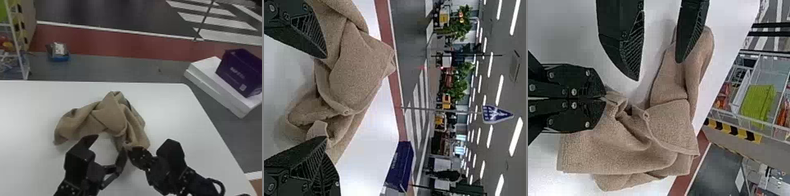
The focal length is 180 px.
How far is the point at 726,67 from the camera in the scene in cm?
62.2

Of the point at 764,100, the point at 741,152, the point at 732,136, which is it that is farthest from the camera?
the point at 741,152

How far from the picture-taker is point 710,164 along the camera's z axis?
10.888ft

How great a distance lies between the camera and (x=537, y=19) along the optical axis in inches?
7.28

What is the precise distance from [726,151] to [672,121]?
408.9 cm

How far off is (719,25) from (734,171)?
5533 mm

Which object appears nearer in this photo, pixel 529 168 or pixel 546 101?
pixel 546 101

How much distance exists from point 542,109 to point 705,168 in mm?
3351

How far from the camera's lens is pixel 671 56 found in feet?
1.105

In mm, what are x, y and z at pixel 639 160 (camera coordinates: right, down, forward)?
(-31, 96, 275)

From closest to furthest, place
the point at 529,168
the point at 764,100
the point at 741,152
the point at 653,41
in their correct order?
the point at 529,168
the point at 653,41
the point at 764,100
the point at 741,152

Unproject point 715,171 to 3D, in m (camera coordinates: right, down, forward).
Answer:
(1.184, 1.538, 3.641)

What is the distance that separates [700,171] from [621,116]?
307.7 cm

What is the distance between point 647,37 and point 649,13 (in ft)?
0.130

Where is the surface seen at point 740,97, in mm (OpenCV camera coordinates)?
(929, -5, 1987)

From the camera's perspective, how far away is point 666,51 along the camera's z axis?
344 mm

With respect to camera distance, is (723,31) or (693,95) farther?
(723,31)

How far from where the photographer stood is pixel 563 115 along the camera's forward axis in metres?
0.149

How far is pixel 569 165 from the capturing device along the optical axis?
0.696 ft

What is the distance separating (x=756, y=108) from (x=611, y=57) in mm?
1521

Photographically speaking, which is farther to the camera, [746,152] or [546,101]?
[746,152]

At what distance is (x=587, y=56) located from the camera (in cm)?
23.2

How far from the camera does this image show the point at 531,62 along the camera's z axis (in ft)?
0.414
